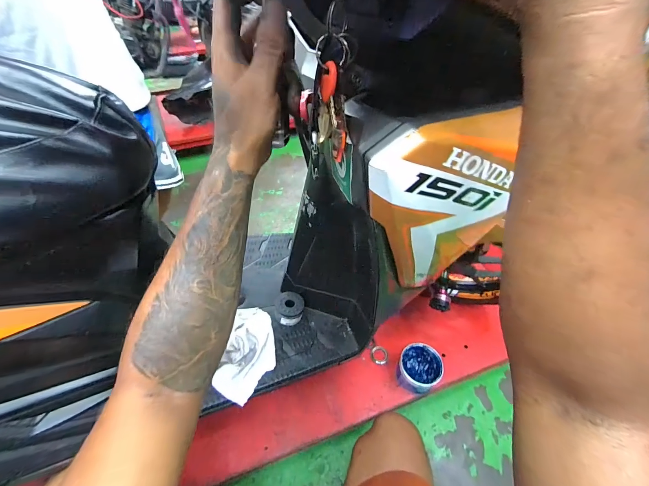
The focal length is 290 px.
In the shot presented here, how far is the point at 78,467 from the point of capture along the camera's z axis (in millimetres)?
215

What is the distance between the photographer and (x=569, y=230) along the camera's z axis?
0.16 meters

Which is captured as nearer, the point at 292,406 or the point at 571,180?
the point at 571,180

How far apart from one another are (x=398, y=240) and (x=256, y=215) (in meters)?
1.18

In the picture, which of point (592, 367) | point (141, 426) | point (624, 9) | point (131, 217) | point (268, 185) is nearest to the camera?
point (624, 9)

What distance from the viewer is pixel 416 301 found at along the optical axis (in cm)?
86.7

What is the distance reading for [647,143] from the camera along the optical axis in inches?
5.39

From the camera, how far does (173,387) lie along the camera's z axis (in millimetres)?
270

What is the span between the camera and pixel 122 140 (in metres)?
0.30

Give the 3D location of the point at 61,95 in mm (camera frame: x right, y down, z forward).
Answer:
(-254, -142, 280)

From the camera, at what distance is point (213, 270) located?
277 millimetres

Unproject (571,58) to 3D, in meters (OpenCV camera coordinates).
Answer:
(0.111, -0.083, 0.131)

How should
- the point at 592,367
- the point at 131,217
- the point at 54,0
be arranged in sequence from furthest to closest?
the point at 54,0 > the point at 131,217 > the point at 592,367

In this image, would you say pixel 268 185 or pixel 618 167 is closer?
pixel 618 167

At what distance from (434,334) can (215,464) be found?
26.63 inches

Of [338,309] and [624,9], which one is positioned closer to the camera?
[624,9]

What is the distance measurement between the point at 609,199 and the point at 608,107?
0.148 ft

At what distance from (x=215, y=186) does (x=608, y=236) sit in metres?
0.28

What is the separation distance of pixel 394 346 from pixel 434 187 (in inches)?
29.32

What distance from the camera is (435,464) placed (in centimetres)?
77.9

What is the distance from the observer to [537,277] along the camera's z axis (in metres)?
0.17

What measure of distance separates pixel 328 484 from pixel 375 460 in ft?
0.94

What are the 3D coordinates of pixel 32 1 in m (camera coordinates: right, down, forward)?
(-0.558, -0.461, 0.554)
